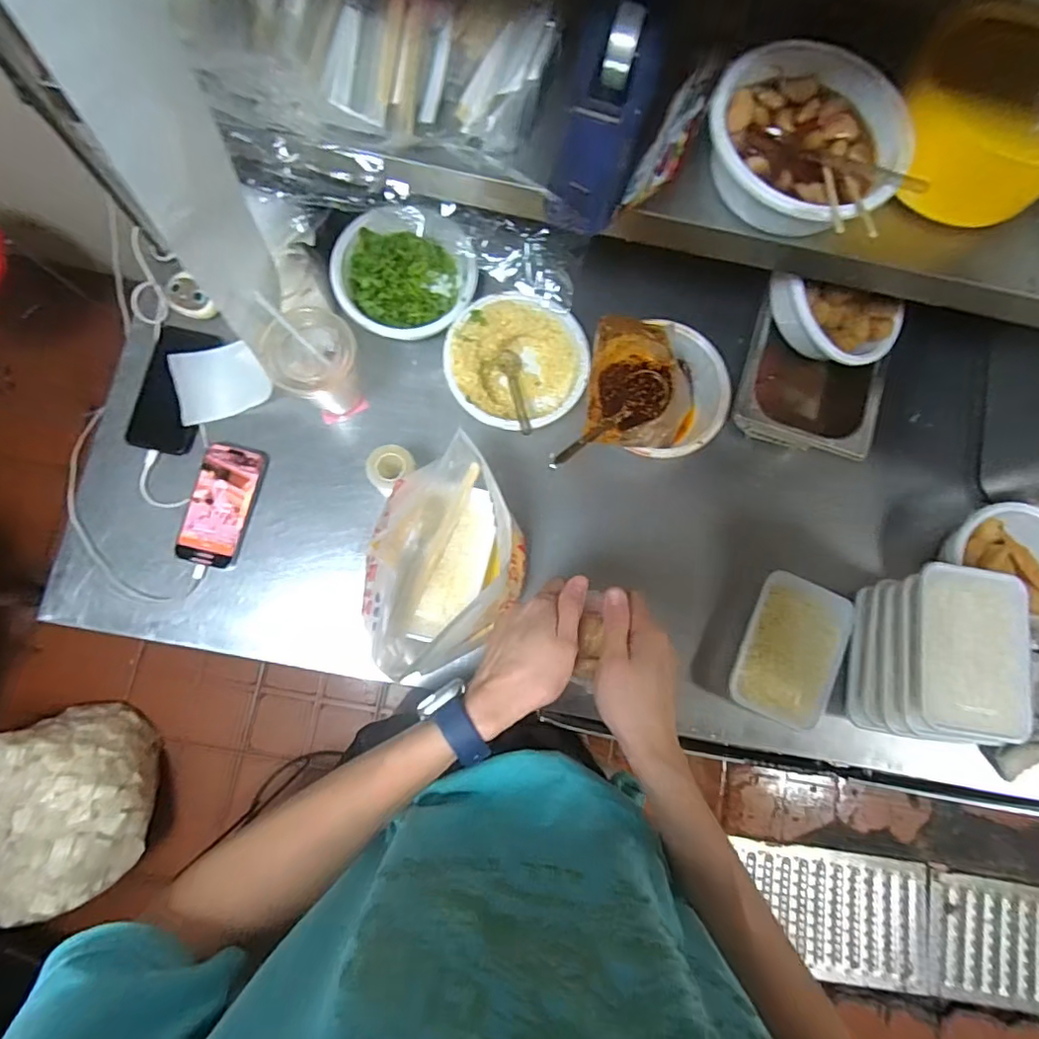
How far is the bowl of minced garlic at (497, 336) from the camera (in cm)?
69.1
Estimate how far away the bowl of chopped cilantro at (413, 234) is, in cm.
69.6
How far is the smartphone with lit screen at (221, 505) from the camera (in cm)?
66.4
